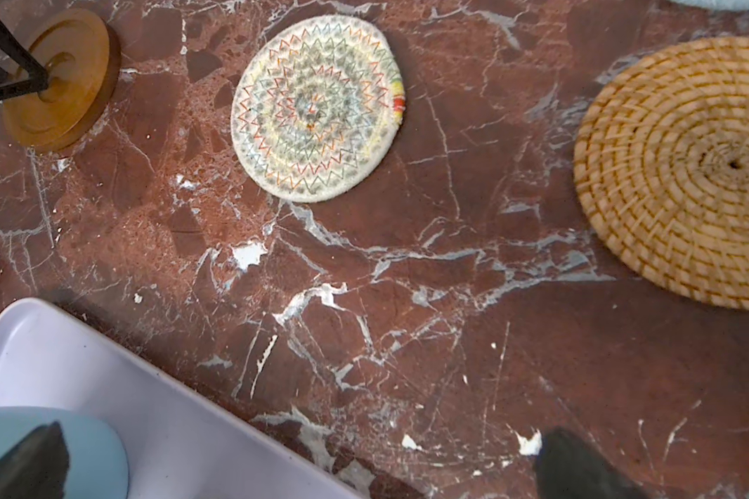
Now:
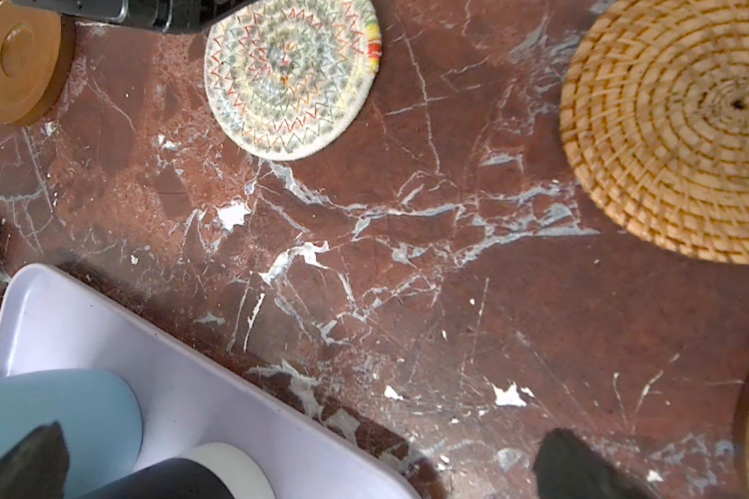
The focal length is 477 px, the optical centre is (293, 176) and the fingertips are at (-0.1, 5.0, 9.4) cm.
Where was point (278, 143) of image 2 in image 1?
[301, 184]
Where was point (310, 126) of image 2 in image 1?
[335, 170]
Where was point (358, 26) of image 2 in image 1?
[384, 83]
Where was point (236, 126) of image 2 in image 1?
[260, 167]
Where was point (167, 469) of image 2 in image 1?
out of view
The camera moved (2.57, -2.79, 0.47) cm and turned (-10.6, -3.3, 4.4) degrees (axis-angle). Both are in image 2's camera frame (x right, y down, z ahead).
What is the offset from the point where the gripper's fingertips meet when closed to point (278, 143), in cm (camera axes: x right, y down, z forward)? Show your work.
In image 1: (301, 184)
Lens distortion: small
Corrected for the turn = (301, 184) rotated by (10.6, 3.3, -4.4) degrees = (326, 93)
Shift in y = 93 − 143 = -50 px
Pixels from centre = 93 − 176 = -83 px
Depth = (focal length × move down − pixels from centre × move ahead) ÷ shift = (477 × (-2.79) − (-83) × 0.47) ÷ (-50) = (-1330.83 − (-39.01)) ÷ (-50) = -1291.82 ÷ (-50) = 25.8 cm
Right of the camera = (x − centre x) × depth ÷ focal length = (278 − 293) × 25.8 ÷ 477 = -0.8 cm
Down from the camera = (y − centre y) × depth ÷ focal length = (143 − 176) × 25.8 ÷ 477 = -1.8 cm
From the fingertips = (right, down, depth) − fingertips = (-0.8, -1.8, 25.8) − (-0.1, 5.0, 9.4) = (-0.7, -6.8, 16.4) cm
Would closing now pinch that exact spot? no
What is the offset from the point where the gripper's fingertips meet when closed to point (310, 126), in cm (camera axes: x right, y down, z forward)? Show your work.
In image 1: (335, 170)
Lens distortion: small
Corrected for the turn = (335, 170) rotated by (10.6, 3.3, -4.4) degrees = (360, 76)
Shift in x = 360 − 310 = 50 px
Pixels from centre = 360 − 293 = 67 px
Depth = (focal length × move right − pixels from centre × move ahead) ÷ shift = (477 × 2.57 − 67 × 0.47) ÷ 50 = (1225.89 − 31.49) ÷ 50 = 1194.4 ÷ 50 = 23.9 cm
Right of the camera = (x − centre x) × depth ÷ focal length = (310 − 293) × 23.9 ÷ 477 = 0.9 cm
Down from the camera = (y − centre y) × depth ÷ focal length = (126 − 176) × 23.9 ÷ 477 = -2.5 cm
From the fingertips = (right, down, depth) − fingertips = (0.9, -2.5, 23.9) − (-0.1, 5.0, 9.4) = (1.0, -7.5, 14.5) cm
Would closing now pinch that exact spot? no
